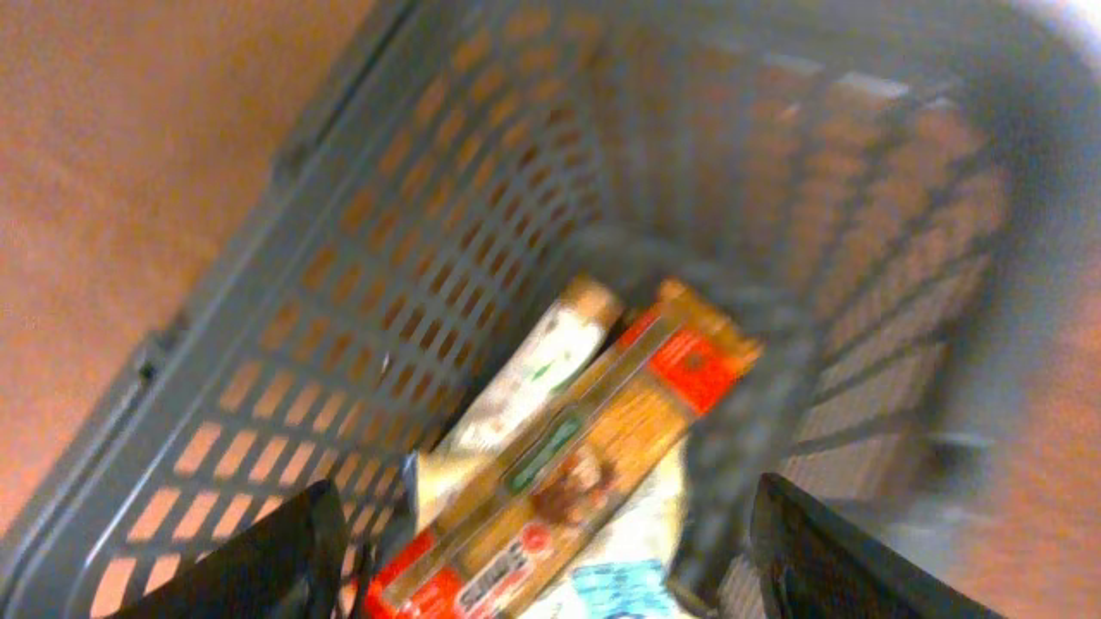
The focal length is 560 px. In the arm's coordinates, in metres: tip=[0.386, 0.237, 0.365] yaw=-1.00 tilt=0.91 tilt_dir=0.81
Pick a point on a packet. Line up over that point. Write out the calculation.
Packet: at (534, 508)
Where the gripper would land: (683, 544)
Gap right in the picture ≈ -0.091 m
Gap up in the picture ≈ 0.021 m
Picture right, in the arm's axes = (cos(yaw), sin(yaw)) = (cos(-1.00), sin(-1.00)) = (0.540, -0.841)
Picture up, in the arm's axes = (-sin(yaw), cos(yaw)) = (0.841, 0.540)
Move = gap right · picture right + gap up · picture up = -0.091 · (0.540, -0.841) + 0.021 · (0.841, 0.540) = (-0.031, 0.088) m
Target = tip + move = (0.386, 0.237) + (-0.031, 0.088) = (0.355, 0.325) m
Length of the move = √((-0.031)² + 0.088²) = 0.093 m
Lined up before moving (within 0.02 m)? 0.093 ≥ 0.02, so no
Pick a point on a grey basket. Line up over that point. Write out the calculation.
Grey basket: at (843, 143)
Where the gripper would land: (683, 544)
Gap right in the picture ≈ 0.100 m
Gap up in the picture ≈ 0.170 m
Picture right, in the arm's axes = (cos(yaw), sin(yaw)) = (cos(-1.00), sin(-1.00)) = (0.540, -0.841)
Picture up, in the arm's axes = (-sin(yaw), cos(yaw)) = (0.841, 0.540)
Move = gap right · picture right + gap up · picture up = 0.100 · (0.540, -0.841) + 0.170 · (0.841, 0.540) = (0.197, 0.008) m
Target = tip + move = (0.386, 0.237) + (0.197, 0.008) = (0.583, 0.245) m
Length of the move = √(0.197² + 0.008²) = 0.197 m
Lined up before moving (within 0.02 m)? 0.197 ≥ 0.02, so no
